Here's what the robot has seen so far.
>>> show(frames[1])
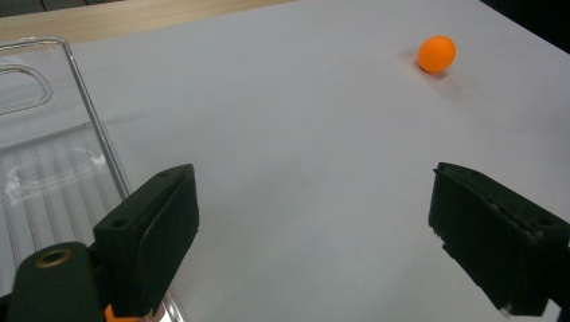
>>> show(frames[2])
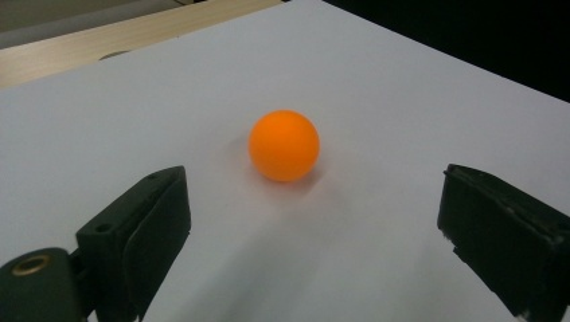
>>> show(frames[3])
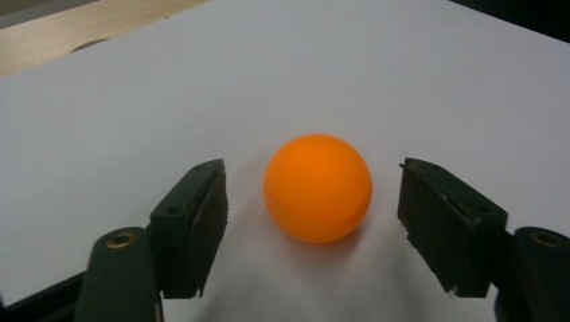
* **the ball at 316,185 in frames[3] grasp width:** 3.7 cm
